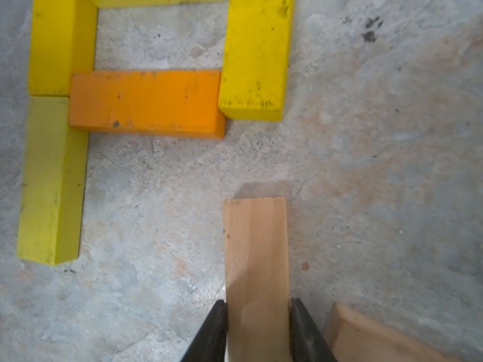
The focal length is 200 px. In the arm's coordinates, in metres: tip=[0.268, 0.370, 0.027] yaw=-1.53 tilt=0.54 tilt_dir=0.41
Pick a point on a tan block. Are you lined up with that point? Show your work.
Tan block: pixel (256, 250)
Going straight down, the gripper lands at: (256, 307)
Error right in the image ≈ 0.000 m
Error up in the image ≈ 0.025 m
Image right, in the arm's axes = (cos(yaw), sin(yaw)) = (cos(-1.53), sin(-1.53)) = (0.041, -0.999)
Image up, in the arm's axes = (-sin(yaw), cos(yaw)) = (0.999, 0.041)
Move = error right × image right + error up × image up = 0.000 × (0.041, -0.999) + 0.025 × (0.999, 0.041) = (0.025, 0.001) m
New position = tip + move = (0.268, 0.370) + (0.025, 0.001) = (0.293, 0.371) m
Length of the move = √(0.025² + 0.001²) = 0.025 m
Lined up (within 0.02 m)? 0.025 ≥ 0.02, so no
